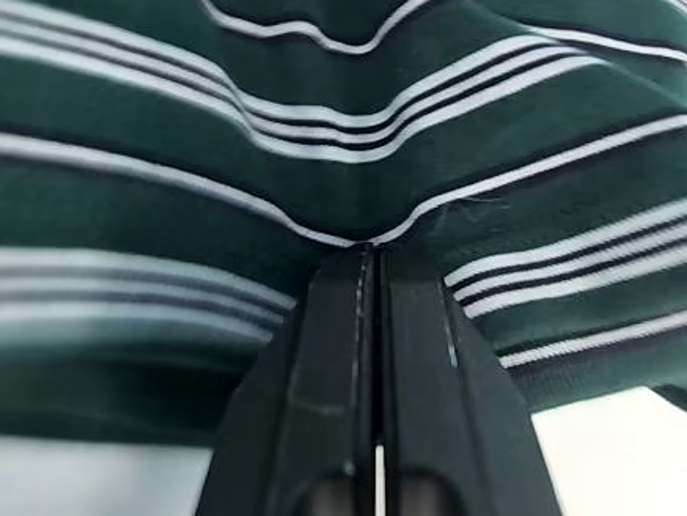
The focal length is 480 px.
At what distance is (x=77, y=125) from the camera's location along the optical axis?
0.087 m

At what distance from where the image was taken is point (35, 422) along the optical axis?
0.100m

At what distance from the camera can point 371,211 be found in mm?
100

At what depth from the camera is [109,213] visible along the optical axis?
8.9 centimetres

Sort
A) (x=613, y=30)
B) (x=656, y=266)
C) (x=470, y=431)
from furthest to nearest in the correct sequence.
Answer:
1. (x=613, y=30)
2. (x=656, y=266)
3. (x=470, y=431)

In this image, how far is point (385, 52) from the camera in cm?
10.4

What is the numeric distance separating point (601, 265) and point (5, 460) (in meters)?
0.123

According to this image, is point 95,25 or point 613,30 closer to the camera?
point 95,25

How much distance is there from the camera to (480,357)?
64mm

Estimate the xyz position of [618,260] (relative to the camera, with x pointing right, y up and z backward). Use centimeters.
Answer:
(5.0, 0.0, -8.4)

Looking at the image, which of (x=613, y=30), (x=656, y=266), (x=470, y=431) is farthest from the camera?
(x=613, y=30)

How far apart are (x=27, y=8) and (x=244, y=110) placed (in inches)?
1.73

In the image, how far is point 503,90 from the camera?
0.094 meters

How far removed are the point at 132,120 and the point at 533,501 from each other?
0.085m

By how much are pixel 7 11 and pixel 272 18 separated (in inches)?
2.02

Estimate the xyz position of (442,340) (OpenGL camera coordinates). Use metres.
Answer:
(0.014, -0.011, -0.065)

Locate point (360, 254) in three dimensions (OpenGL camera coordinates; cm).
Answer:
(0.3, 0.1, -8.5)

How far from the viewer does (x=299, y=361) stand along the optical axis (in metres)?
0.064

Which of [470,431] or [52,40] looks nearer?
[470,431]

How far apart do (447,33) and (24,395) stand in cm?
11.3

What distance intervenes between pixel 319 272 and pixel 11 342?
63 mm

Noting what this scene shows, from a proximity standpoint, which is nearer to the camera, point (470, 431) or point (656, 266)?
point (470, 431)

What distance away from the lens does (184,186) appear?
0.288 feet
